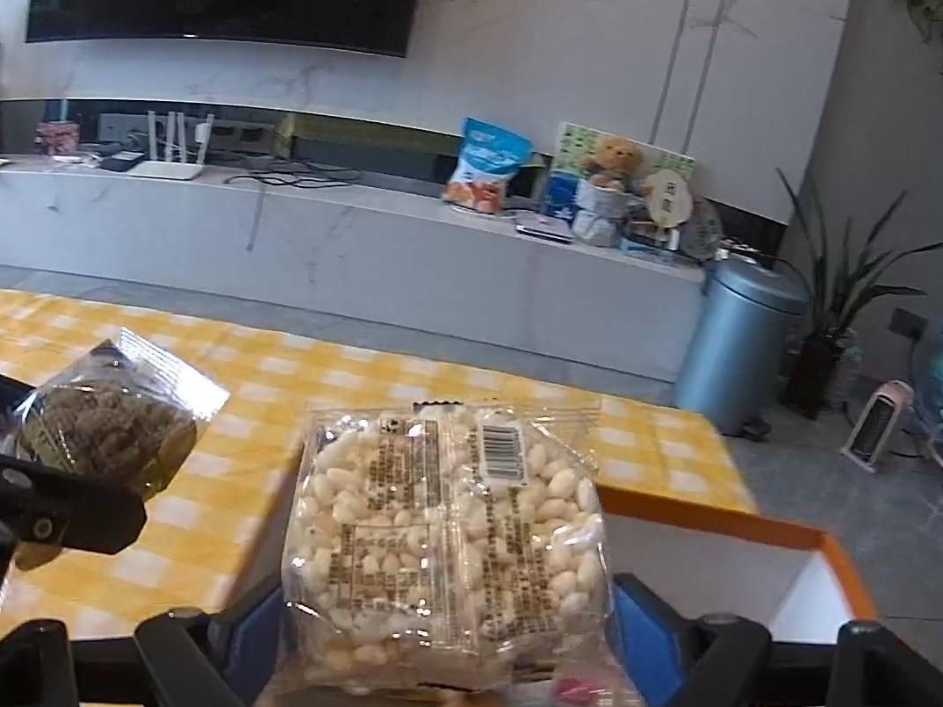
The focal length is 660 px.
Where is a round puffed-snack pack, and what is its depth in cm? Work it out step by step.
Pixel: (447, 535)
Opposite edges: (285, 546), (603, 546)
Apparent size = 603 - 285 = 318 px
Actual size ≈ 6.4 cm
Distance from the camera = focal length × actual size / apparent size = 660 × 6.4 / 318 = 13.3 cm
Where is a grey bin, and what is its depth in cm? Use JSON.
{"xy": [750, 313], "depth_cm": 140.6}
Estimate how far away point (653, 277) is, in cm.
157.7
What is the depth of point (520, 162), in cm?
164.7
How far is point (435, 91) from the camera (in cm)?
159.8
